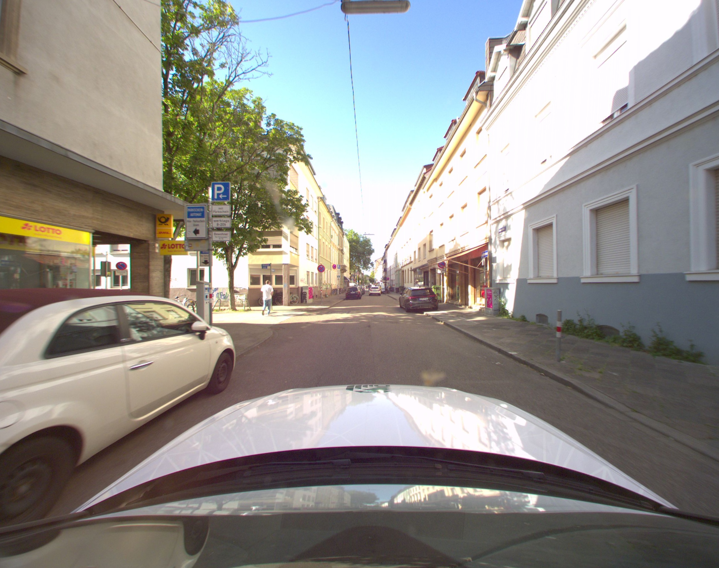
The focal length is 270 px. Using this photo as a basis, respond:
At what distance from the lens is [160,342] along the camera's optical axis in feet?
9.19

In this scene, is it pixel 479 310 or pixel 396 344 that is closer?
pixel 396 344

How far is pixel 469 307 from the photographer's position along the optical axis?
1556 centimetres

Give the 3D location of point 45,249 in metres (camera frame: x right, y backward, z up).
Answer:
(-6.33, -5.33, 0.64)

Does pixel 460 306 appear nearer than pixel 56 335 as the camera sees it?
No

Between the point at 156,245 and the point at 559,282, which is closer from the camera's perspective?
the point at 156,245

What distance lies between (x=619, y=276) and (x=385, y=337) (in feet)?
18.8

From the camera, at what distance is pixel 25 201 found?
4649 mm

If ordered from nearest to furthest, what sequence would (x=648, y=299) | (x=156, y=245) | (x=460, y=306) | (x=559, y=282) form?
(x=648, y=299) < (x=156, y=245) < (x=559, y=282) < (x=460, y=306)

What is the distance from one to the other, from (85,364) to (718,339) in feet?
27.5

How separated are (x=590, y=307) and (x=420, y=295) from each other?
8.37 m

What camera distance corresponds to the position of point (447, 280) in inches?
786

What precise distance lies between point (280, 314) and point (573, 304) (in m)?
12.4

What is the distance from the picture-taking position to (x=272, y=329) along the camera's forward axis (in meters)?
9.00

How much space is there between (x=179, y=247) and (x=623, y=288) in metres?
11.1

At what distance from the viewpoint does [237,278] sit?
775 inches

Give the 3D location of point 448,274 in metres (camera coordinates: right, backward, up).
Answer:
(6.21, -19.75, 0.56)

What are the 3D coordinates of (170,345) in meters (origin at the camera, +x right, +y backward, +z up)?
(-2.10, -2.90, -0.67)

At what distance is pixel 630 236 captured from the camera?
600 cm

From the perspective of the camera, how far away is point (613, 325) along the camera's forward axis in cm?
643

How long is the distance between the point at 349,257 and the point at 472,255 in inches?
2578

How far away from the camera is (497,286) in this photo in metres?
12.2

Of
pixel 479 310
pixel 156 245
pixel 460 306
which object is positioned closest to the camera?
pixel 156 245
